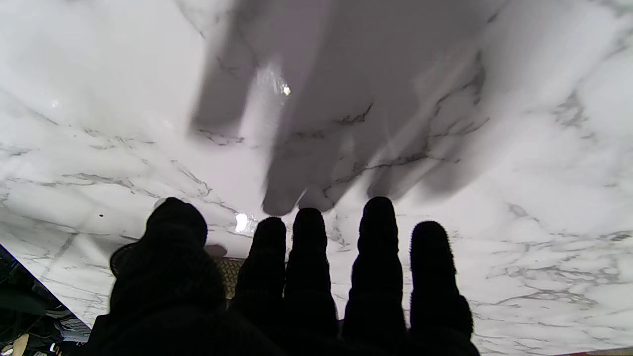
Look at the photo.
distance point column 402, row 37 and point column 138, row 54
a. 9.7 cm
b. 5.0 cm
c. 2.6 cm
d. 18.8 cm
a
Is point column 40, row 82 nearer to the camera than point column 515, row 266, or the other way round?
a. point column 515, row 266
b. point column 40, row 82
b
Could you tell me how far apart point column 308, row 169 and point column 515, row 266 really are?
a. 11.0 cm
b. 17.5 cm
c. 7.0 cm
b
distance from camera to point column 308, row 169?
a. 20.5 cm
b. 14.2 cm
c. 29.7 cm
b
